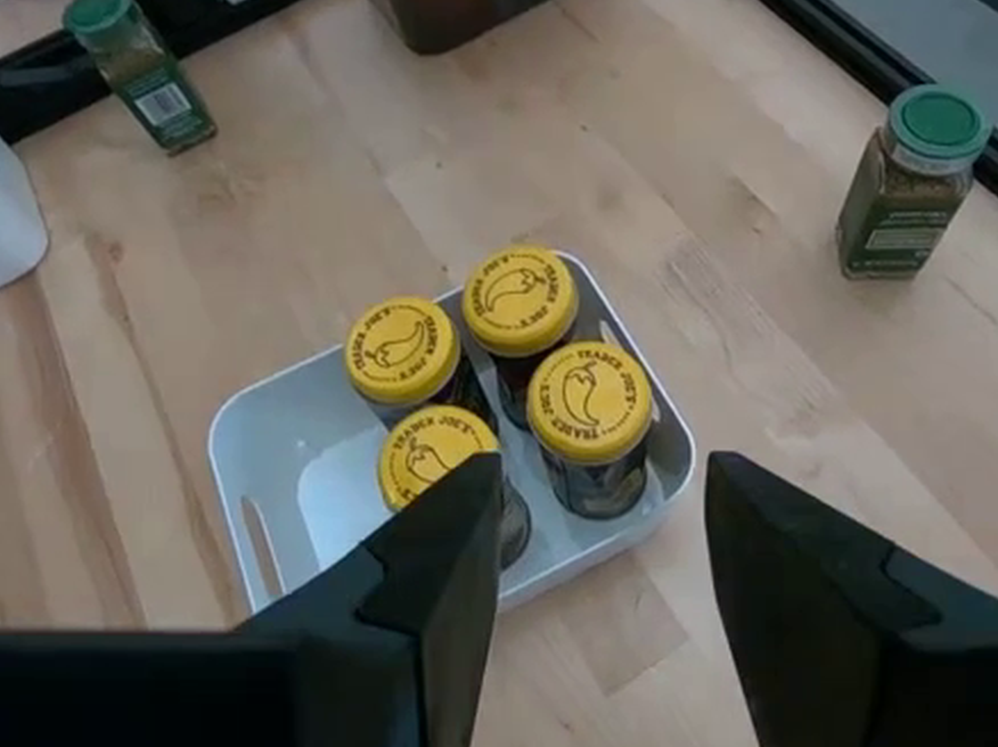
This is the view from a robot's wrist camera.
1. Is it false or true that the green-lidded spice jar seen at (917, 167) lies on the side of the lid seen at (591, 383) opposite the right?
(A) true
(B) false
B
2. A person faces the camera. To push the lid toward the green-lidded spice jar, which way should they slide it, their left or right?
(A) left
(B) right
A
